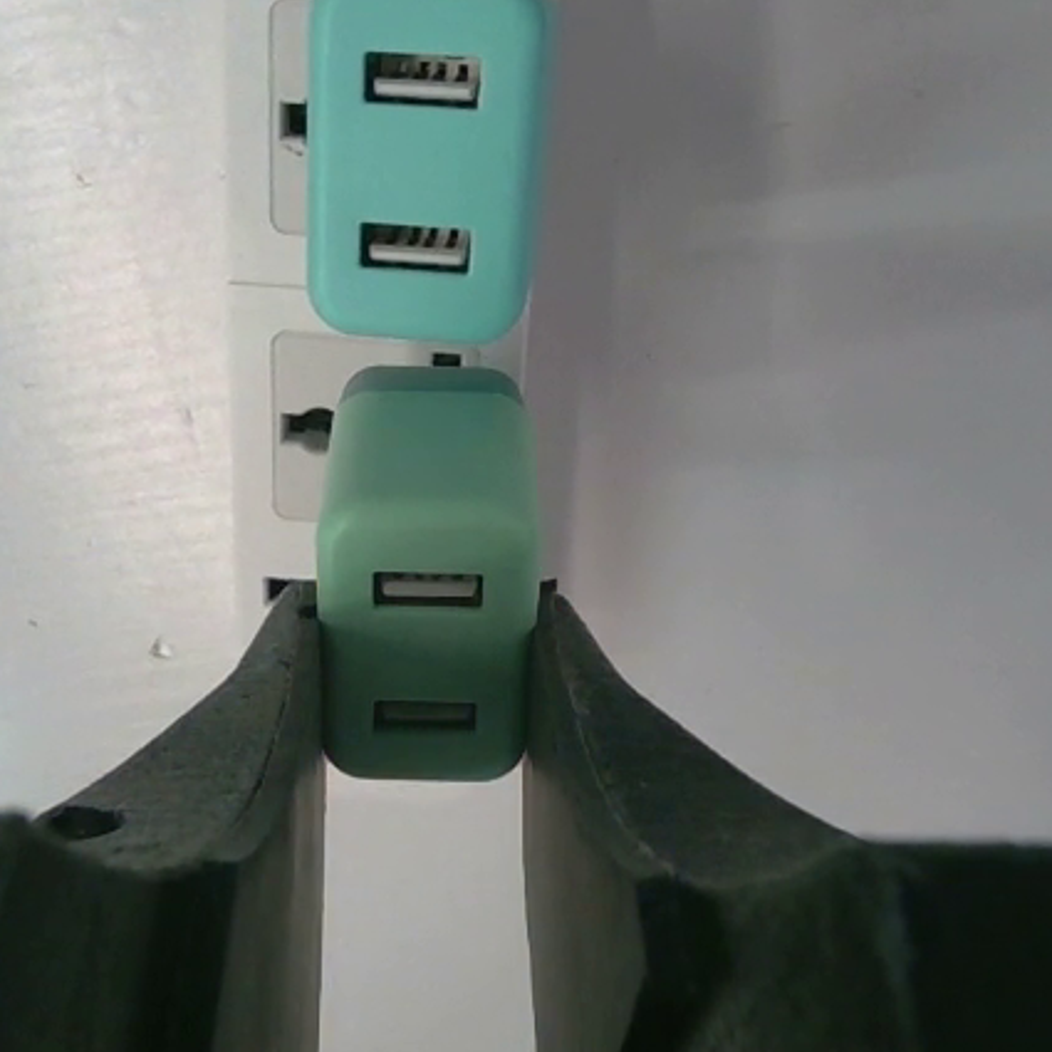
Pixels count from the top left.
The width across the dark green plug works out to 2.6 centimetres.
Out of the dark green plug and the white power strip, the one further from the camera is the white power strip.
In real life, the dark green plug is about 5.3 centimetres long.
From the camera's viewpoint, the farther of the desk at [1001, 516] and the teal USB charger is the desk.
